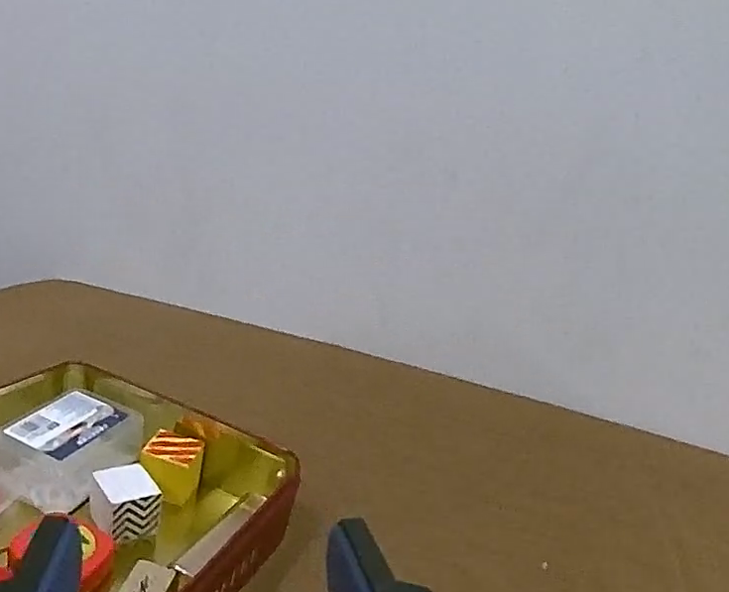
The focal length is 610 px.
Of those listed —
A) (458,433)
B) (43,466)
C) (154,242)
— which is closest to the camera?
(43,466)

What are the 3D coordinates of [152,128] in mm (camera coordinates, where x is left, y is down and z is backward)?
(237, -200, -666)

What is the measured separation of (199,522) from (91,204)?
1.691 feet

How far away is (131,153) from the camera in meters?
0.681

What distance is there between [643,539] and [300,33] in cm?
56.6

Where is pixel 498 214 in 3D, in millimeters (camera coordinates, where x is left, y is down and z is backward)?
(-136, -81, -602)

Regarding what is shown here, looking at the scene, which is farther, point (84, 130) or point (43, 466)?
point (84, 130)

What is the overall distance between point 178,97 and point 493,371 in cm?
45.6

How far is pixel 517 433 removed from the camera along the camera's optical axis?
552 mm

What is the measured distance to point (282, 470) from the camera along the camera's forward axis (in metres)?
0.342

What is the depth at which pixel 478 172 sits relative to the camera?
0.598m

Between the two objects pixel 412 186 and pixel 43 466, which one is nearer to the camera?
pixel 43 466

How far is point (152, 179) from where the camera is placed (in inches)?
26.92

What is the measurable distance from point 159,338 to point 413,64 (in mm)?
387

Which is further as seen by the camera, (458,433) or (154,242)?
(154,242)

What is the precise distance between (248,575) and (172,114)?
1.743 feet

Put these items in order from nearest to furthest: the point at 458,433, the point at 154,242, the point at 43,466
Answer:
the point at 43,466, the point at 458,433, the point at 154,242

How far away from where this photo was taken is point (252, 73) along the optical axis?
62.6cm

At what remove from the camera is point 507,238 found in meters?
0.603

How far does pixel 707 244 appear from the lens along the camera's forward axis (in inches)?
21.25

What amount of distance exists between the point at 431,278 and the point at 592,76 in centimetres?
26.8

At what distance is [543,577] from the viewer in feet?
1.179

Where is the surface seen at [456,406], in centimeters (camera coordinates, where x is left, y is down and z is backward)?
(-9.1, 10.3, -58.2)
